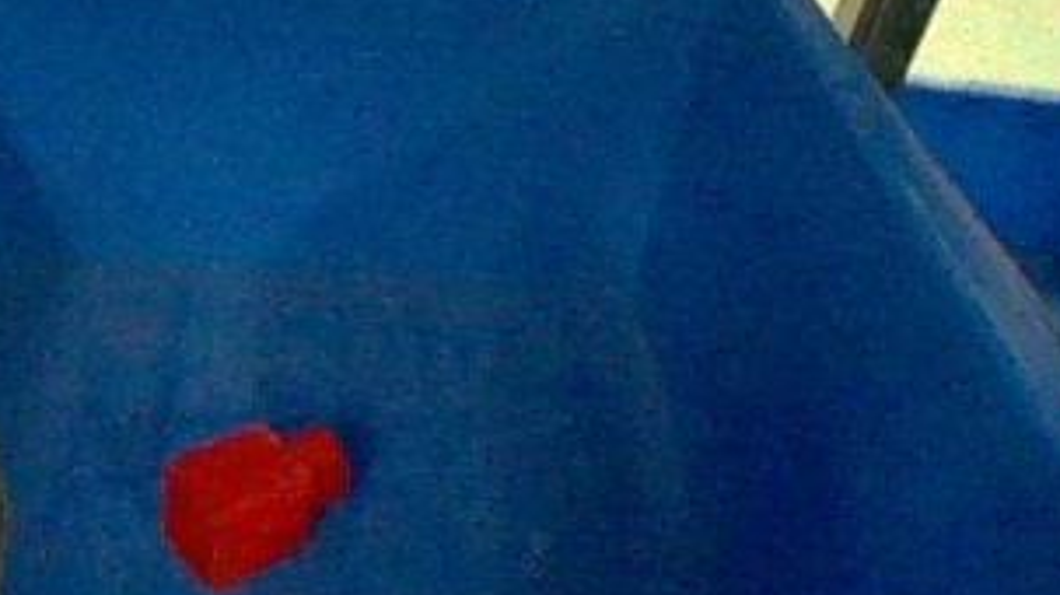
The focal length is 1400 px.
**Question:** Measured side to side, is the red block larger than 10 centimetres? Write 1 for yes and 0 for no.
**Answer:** 0

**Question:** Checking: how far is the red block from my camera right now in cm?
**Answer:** Looking through the camera, the red block is about 44 centimetres away.

